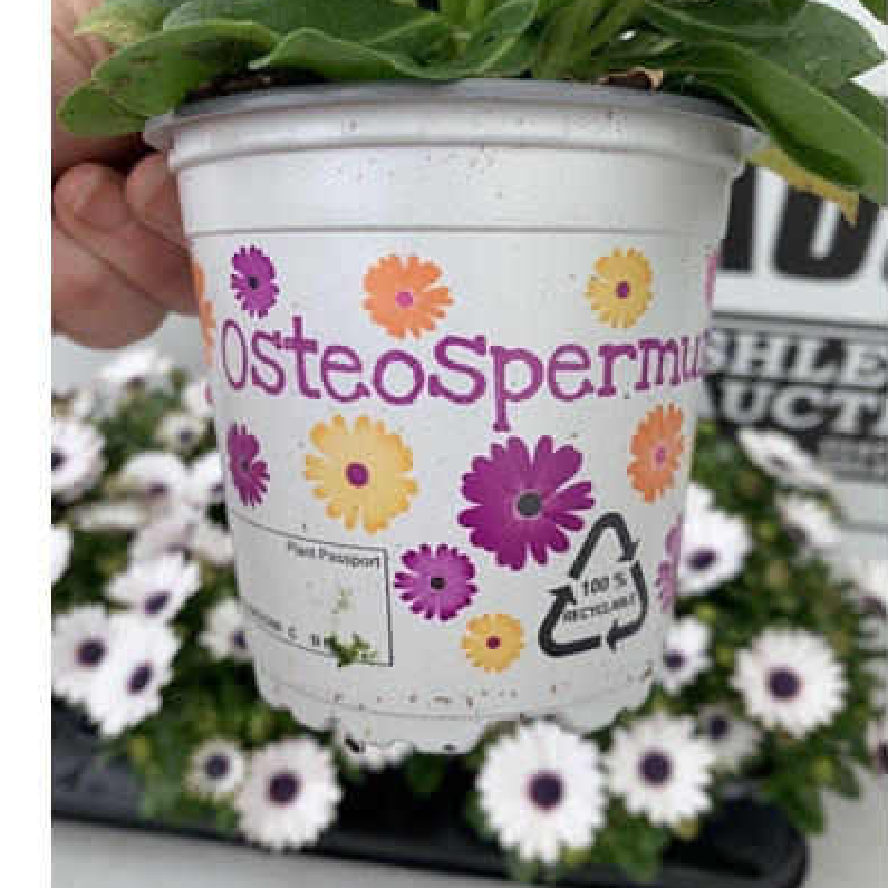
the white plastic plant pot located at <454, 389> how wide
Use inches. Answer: I'd put it at 5.5 inches.
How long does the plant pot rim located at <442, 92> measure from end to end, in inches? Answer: 4.5 inches or so.
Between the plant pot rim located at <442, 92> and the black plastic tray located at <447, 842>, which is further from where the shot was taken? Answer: I think the black plastic tray.
